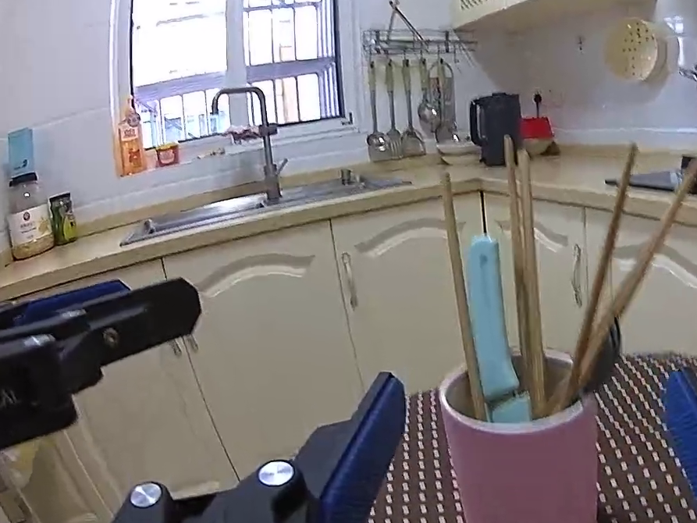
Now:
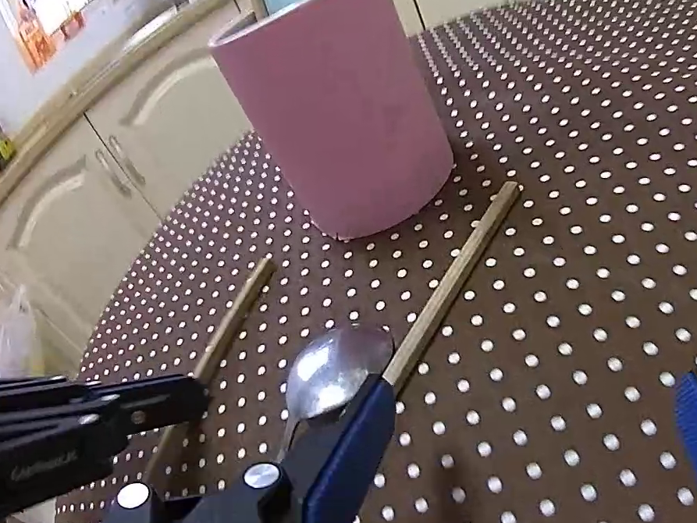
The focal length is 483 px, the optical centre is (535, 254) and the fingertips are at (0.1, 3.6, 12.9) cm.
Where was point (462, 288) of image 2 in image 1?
out of view
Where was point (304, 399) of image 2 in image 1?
out of view
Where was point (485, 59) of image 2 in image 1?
[612, 424]
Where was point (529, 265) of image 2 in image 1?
out of view
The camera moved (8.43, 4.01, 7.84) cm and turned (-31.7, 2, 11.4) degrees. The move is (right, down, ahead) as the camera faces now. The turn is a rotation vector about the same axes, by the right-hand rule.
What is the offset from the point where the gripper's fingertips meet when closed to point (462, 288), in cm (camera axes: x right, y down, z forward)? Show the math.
Match in image 1: out of view, so can't triangulate
Depth by eye ~ 17.6 cm
Right of the camera = (x - centre x) * depth / focal length = (462 - 535) * 17.6 / 483 = -2.7 cm
Down from the camera = (y - centre y) * depth / focal length = (288 - 254) * 17.6 / 483 = 1.2 cm
From the fingertips = (right, down, depth) - fingertips = (-2.7, 1.2, 17.6) - (0.1, 3.6, 12.9) = (-2.8, -2.4, 4.7) cm
If I closed now, would that point be between the fingertips? no
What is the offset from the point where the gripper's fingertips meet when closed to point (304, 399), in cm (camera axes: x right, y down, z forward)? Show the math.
Match in image 1: out of view, so can't triangulate
Depth by eye ~ 14.5 cm
Right of the camera ~ -7.9 cm
Down from the camera ~ 4.9 cm
From the fingertips = (right, down, depth) - fingertips = (-7.9, 4.9, 14.5) - (0.1, 3.6, 12.9) = (-8.0, 1.3, 1.6) cm
If I closed now, would that point be between the fingertips? no
